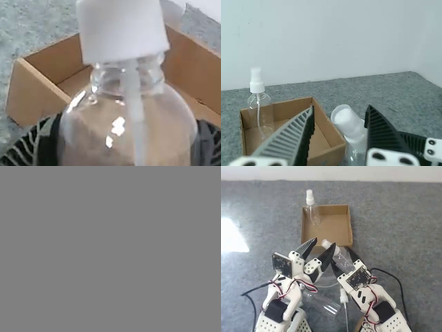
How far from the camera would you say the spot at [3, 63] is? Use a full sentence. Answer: The distance from the camera to the spot at [3, 63] is 0.332 m.
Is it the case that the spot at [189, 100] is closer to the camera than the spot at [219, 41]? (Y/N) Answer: Y
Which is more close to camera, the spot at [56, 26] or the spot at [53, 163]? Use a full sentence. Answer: The spot at [56, 26] and the spot at [53, 163] differ in depth, and the closer of them is the spot at [53, 163].
